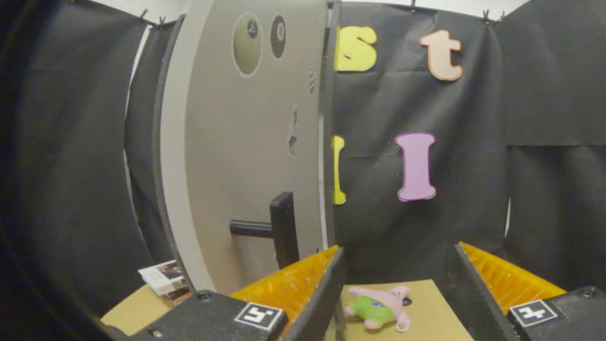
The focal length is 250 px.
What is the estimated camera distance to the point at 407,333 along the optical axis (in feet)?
1.652

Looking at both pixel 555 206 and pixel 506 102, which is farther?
pixel 506 102

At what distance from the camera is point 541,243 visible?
579 mm

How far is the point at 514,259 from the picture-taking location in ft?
2.390

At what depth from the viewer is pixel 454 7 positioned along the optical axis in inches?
30.41

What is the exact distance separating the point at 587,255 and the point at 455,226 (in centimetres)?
58.1

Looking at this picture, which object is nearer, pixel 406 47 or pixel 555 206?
pixel 555 206

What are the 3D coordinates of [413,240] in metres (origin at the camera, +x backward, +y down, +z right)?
(-0.929, 0.340, 0.431)

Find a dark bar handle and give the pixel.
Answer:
(272, 229)

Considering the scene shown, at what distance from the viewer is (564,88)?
41.6 cm

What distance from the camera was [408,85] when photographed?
85.6 cm

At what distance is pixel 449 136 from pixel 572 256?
73.6 centimetres

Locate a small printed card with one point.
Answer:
(164, 277)

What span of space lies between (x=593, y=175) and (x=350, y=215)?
897 mm

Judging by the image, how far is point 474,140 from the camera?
81.3 centimetres

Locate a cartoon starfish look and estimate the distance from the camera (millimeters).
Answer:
(378, 307), 560 millimeters

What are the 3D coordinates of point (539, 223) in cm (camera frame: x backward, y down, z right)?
(-59.7, 25.9, 82.7)

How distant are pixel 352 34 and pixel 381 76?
0.250 metres

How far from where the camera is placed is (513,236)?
0.746 m

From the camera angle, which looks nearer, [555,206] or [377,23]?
[555,206]
